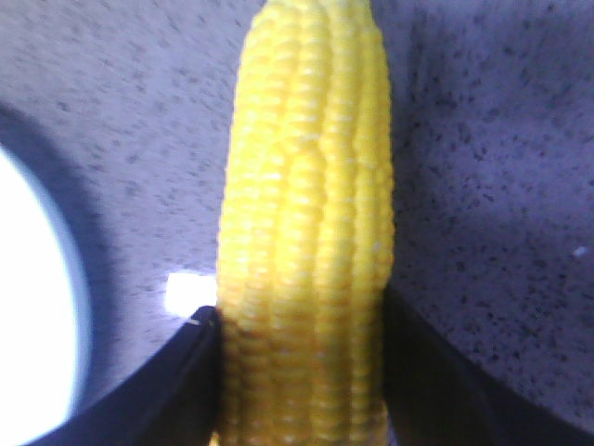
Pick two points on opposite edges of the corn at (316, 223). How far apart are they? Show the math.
True size ≈ 4.2 cm
Edges: (220, 223), (393, 223)
Apparent size = 393 − 220 = 173 px
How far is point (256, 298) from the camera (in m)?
0.100
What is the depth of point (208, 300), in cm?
17.8
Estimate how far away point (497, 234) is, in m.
0.155
